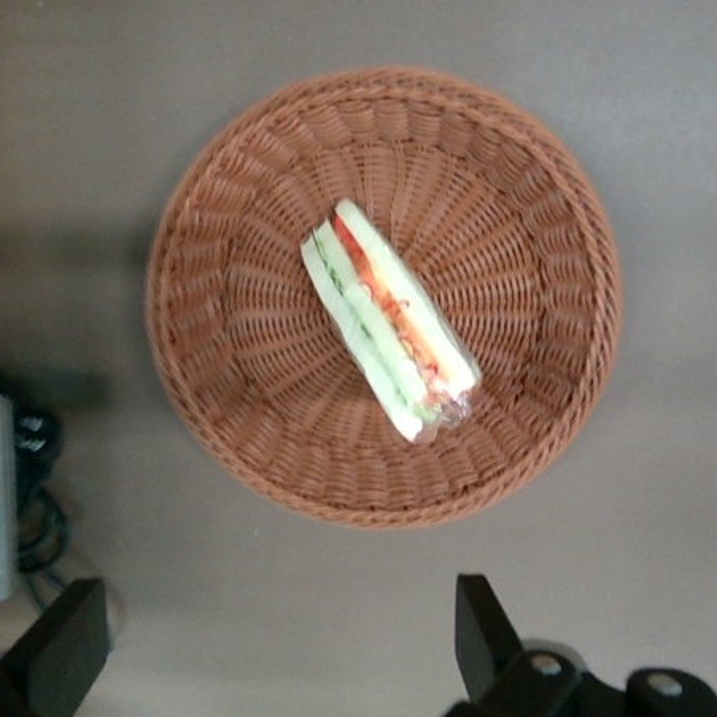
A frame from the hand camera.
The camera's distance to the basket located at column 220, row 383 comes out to 426 millimeters.
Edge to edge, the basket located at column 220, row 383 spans 290 millimeters.
